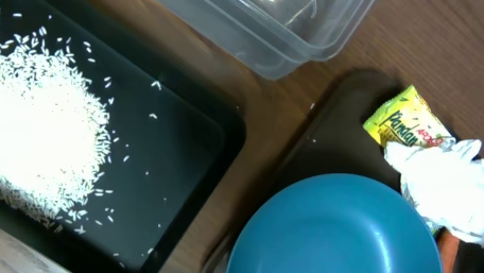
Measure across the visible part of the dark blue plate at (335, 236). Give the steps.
Real span ≈ 19.2 cm
Opposite edges: (227, 272), (440, 269)
Span in the image = √((440 − 227)² + (272 − 269)²) = 213 px
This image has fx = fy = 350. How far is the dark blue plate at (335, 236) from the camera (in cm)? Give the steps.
Distance = focal length × real span ÷ span in the image = 350 × 19.2 ÷ 213 = 31.5 cm
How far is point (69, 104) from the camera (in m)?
0.311
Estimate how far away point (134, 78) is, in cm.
32.0
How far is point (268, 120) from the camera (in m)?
0.339
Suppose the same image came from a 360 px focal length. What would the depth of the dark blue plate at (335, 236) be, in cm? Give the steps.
Distance = focal length × real span ÷ span in the image = 360 × 19.2 ÷ 213 = 32.5 cm
